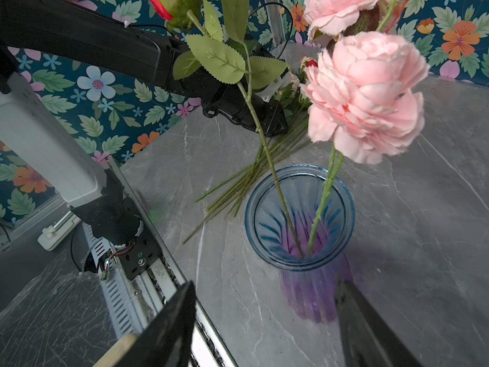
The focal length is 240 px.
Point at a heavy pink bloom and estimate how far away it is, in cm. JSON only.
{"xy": [366, 113], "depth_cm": 12.8}
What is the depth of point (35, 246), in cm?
56.9
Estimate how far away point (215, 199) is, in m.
0.532
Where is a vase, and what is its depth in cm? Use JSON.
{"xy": [307, 270], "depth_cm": 18.7}
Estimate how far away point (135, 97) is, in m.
0.729
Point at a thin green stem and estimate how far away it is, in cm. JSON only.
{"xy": [311, 236], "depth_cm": 26.6}
